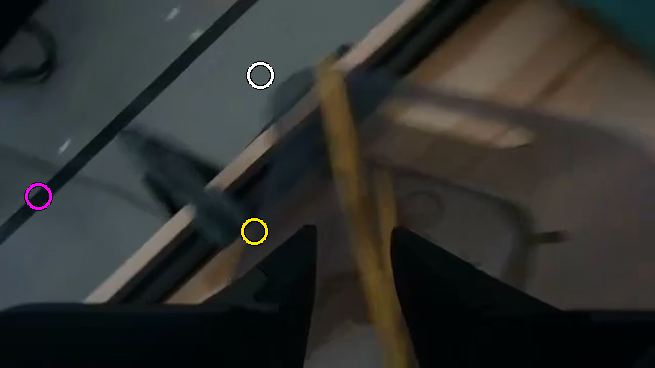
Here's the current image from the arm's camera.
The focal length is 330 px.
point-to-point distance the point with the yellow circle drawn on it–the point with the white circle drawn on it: 109 cm.
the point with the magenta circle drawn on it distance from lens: 129 cm.
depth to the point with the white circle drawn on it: 118 cm.
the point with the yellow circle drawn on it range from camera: 20 cm.
